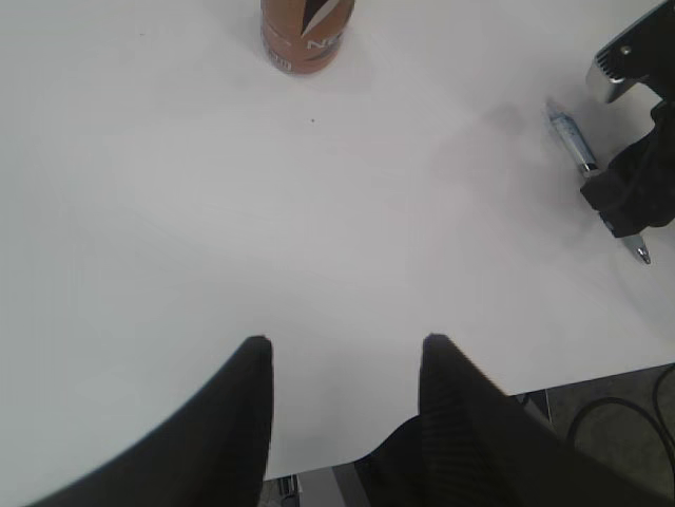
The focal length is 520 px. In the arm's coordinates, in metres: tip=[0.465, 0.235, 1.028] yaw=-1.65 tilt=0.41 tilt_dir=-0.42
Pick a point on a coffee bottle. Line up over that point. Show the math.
Coffee bottle: at (307, 35)
Going straight down, the gripper lands at: (289, 286)
Gap right in the image: about 0.006 m
Gap up in the image: about 0.154 m
Image right, in the arm's axes = (cos(yaw), sin(yaw)) = (cos(-1.65), sin(-1.65)) = (-0.079, -0.997)
Image up, in the arm's axes = (-sin(yaw), cos(yaw)) = (0.997, -0.079)
Move = gap right * image right + gap up * image up = 0.006 * (-0.079, -0.997) + 0.154 * (0.997, -0.079) = (0.153, -0.018) m
Goal = tip + move = (0.465, 0.235) + (0.153, -0.018) = (0.618, 0.217) m
Distance to move = sqrt(0.153^2 + (-0.018)^2) = 0.154 m
Lined up already (within 0.02 m)? 0.154 >= 0.02, so no
